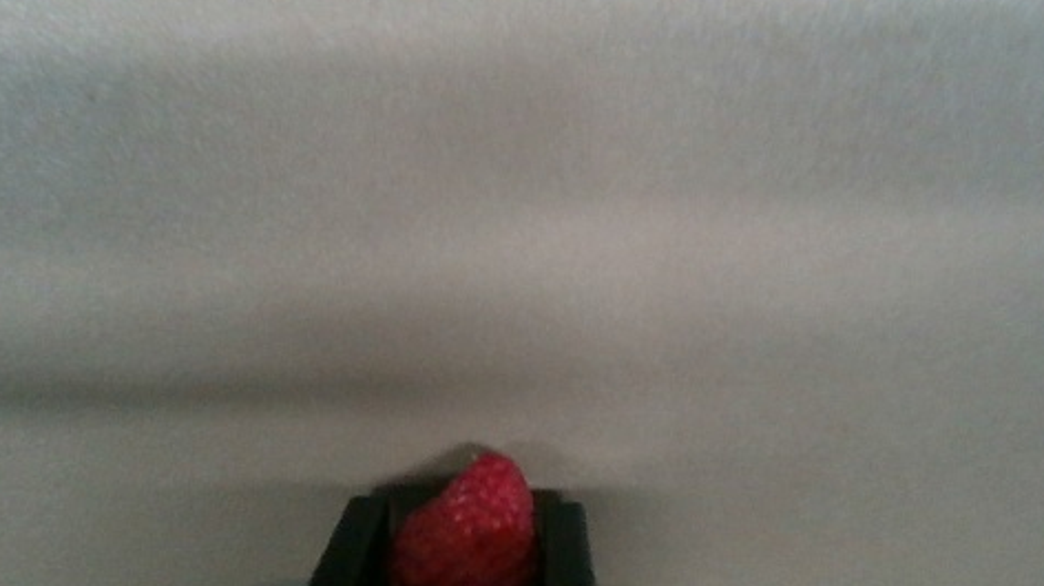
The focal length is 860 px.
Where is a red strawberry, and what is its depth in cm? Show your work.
Pixel: (463, 558)
Opposite edges: (388, 574), (538, 574)
Apparent size = 538 - 388 = 150 px
True size ~ 2.5 cm
Distance from the camera = focal length * true size / apparent size = 860 * 2.5 / 150 = 14.3 cm
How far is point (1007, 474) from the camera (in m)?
0.159
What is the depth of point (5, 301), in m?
0.145
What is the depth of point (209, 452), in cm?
15.3
